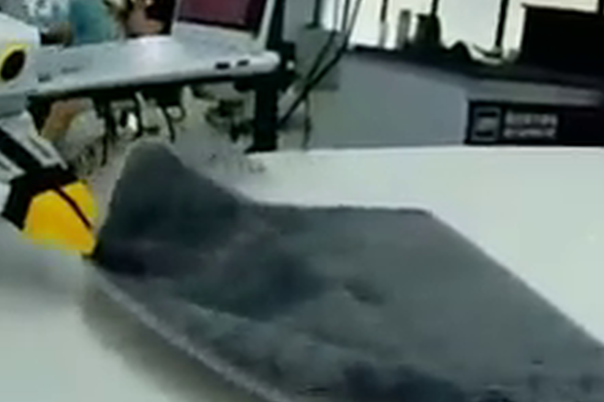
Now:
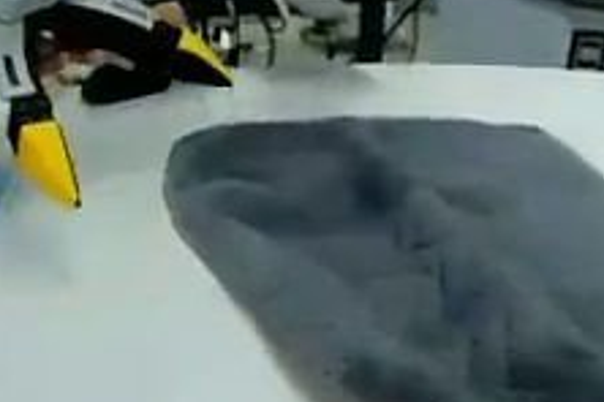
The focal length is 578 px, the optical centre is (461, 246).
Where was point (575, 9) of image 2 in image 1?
[473, 80]
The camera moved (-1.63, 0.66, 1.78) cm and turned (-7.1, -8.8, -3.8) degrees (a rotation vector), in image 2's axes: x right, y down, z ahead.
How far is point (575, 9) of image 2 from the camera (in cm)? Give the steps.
Match in image 1: (473, 80)
Lens distortion: too large to triangulate
Depth by eye: about 211.9 cm
